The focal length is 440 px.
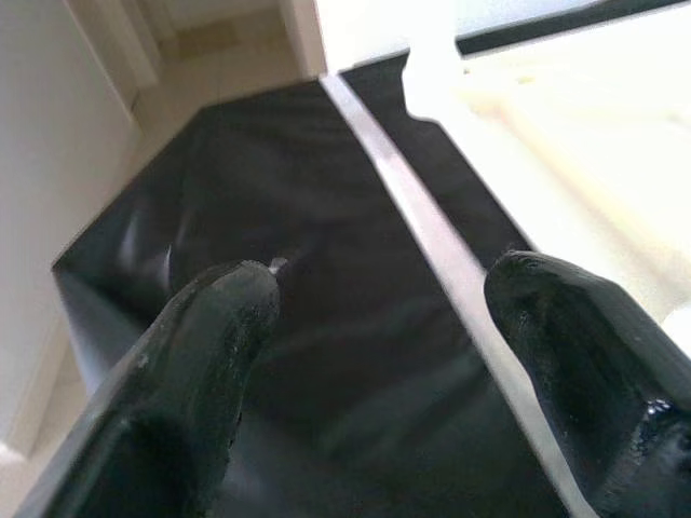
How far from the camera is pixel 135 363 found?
2.44 inches

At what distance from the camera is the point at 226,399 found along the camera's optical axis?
70 millimetres

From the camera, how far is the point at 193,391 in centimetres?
6.1

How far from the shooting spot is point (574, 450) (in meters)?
0.07

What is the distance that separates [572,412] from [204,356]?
0.194ft

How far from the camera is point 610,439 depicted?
0.06 metres

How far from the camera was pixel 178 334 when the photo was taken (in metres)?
0.07

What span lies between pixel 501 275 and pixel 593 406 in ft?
0.11

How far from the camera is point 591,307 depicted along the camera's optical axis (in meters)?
0.07

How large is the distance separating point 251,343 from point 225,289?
0.01m

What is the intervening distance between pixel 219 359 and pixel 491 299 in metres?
0.06

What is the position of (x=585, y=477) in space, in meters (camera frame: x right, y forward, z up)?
(0.037, 0.069, -0.034)

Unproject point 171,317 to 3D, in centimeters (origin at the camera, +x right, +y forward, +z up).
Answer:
(-2.8, 6.9, -0.9)

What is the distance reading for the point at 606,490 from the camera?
0.214 ft

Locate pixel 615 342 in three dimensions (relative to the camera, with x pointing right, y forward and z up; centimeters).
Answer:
(3.9, 6.4, -1.2)

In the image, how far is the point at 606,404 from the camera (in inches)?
2.52
